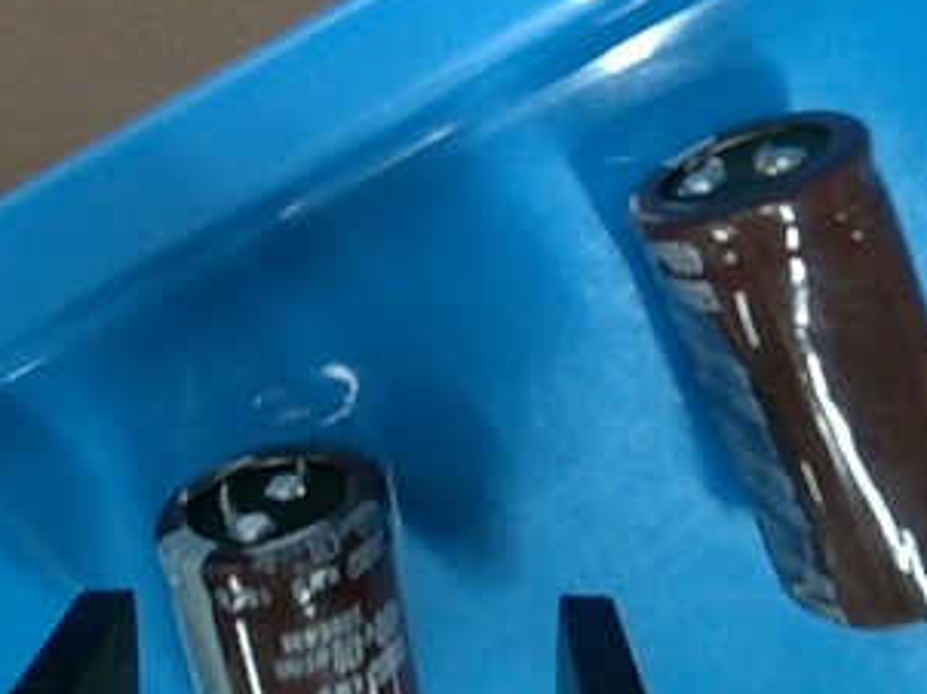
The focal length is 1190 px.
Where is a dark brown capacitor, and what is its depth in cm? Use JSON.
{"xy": [765, 228], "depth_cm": 13.4}
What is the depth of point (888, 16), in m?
0.15
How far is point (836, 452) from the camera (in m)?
0.14
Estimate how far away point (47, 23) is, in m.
0.15
